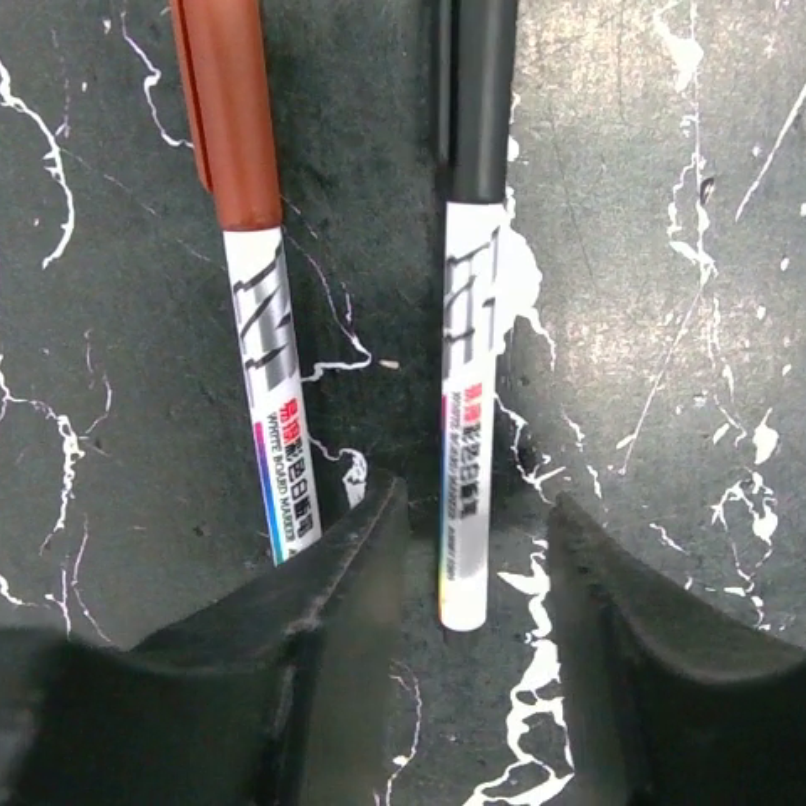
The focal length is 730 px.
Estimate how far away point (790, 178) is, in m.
0.140
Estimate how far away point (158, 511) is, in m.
0.156
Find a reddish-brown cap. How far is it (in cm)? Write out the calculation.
Position in the image: (235, 180)
Opposite edges: (191, 118), (269, 108)
Span in the image = √((269 − 191)² + (118 − 108)²) = 79 px
True span ≈ 1.4 cm
Depth = focal length × true span ÷ span in the image = 730 × 1.4 ÷ 79 = 12.9 cm
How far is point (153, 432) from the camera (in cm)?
14.9
